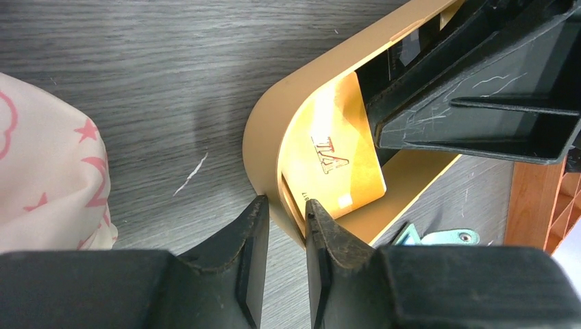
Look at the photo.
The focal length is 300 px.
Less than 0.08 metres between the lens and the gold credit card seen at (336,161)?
Nope.

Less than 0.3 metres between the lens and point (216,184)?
Yep.

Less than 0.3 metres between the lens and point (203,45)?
Yep.

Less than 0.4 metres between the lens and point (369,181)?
Yep.

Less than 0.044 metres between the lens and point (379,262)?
Yep.

